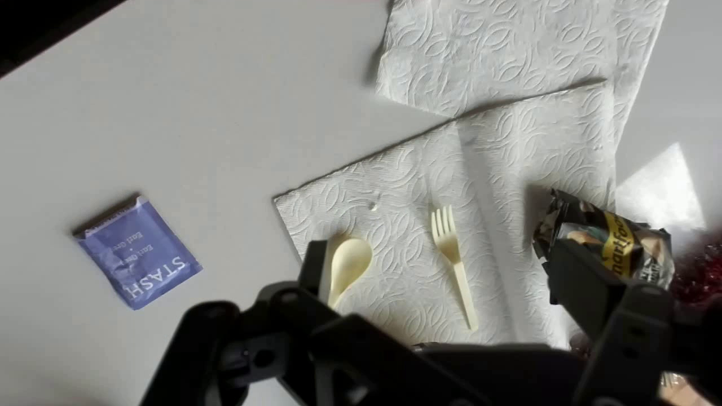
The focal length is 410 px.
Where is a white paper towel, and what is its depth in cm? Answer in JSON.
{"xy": [480, 52], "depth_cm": 37.1}
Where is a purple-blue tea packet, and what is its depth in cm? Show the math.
Location: (131, 244)
Edges: (110, 215), (167, 290)
Size in pixels = sqrt((167 - 110)**2 + (290 - 215)**2) = 94 px
True size ~ 7.5 cm
Distance from the camera = focal length * true size / size in pixels = 410 * 7.5 / 94 = 32.7 cm
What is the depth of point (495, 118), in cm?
38.4
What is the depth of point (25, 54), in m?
0.285
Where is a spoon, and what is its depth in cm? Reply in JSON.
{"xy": [352, 255], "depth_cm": 38.4}
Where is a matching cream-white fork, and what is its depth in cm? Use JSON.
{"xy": [442, 216], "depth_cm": 39.6}
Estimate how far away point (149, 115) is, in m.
0.314
